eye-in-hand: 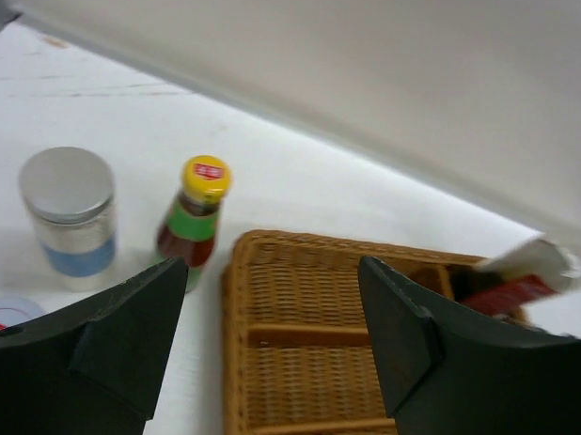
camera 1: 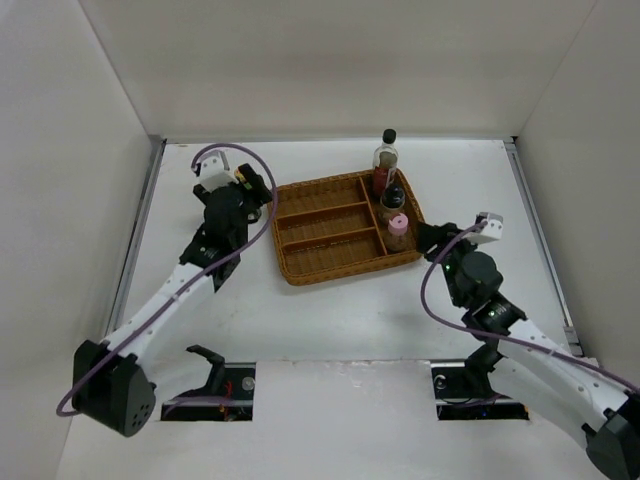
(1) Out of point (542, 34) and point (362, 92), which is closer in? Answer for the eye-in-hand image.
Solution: Point (542, 34) is closer.
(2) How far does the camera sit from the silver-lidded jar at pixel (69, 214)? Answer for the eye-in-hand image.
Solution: Roughly 23.5 centimetres from the viewpoint.
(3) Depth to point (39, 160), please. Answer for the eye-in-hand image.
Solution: Depth: 24.4 centimetres.
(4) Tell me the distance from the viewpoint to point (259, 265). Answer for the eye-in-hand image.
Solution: 42.3 centimetres.
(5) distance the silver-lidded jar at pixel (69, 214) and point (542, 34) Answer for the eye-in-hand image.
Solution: Estimated: 53.2 centimetres.
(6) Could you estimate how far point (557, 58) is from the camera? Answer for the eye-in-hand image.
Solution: Point (557, 58) sits about 45.9 centimetres away.
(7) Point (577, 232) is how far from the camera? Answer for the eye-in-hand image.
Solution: 72.9 centimetres or so.
